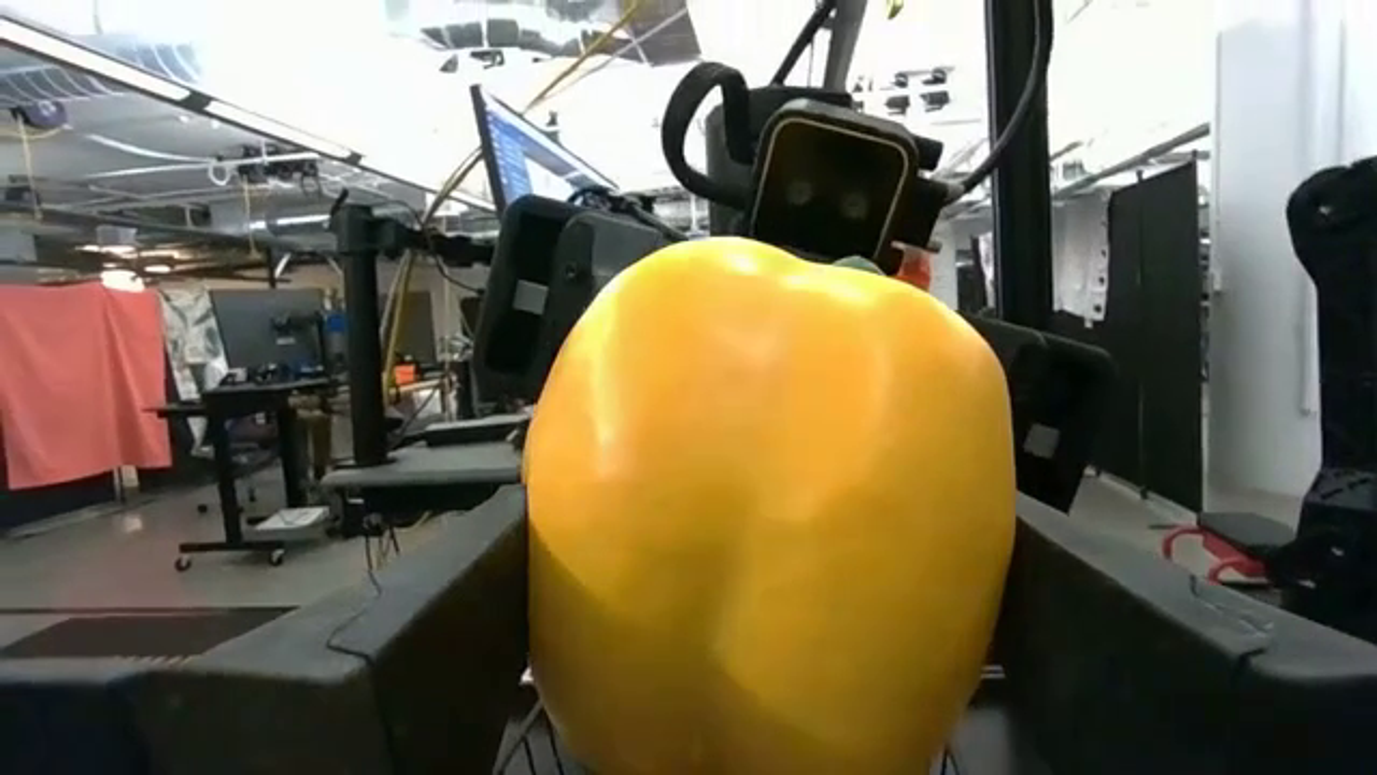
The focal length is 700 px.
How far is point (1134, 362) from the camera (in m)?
3.616
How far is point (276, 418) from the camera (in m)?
4.073
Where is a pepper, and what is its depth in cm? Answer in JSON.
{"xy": [769, 511], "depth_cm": 7.8}
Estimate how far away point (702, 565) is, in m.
0.079
